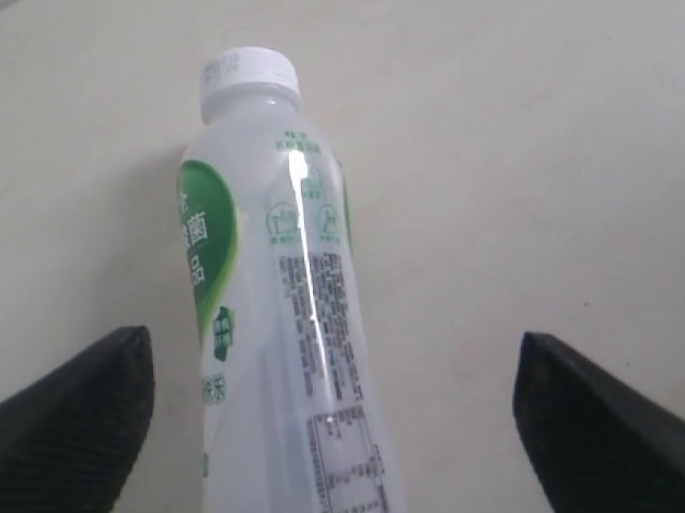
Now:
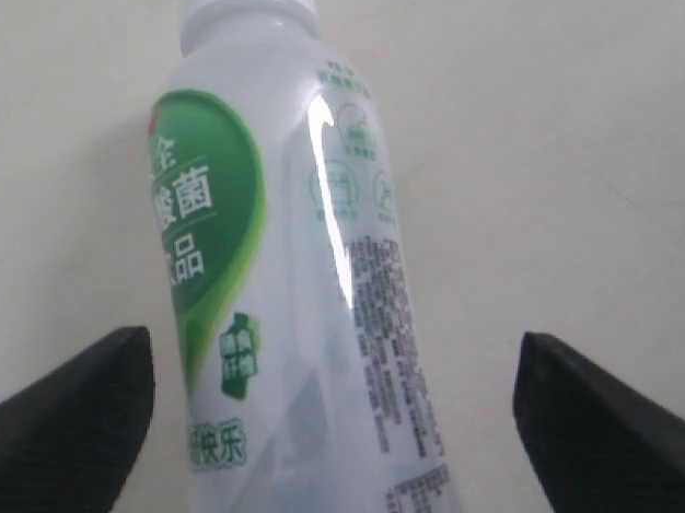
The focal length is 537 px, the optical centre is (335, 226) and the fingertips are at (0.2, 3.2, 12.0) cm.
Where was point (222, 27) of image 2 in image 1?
[233, 105]
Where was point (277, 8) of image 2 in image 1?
[271, 91]
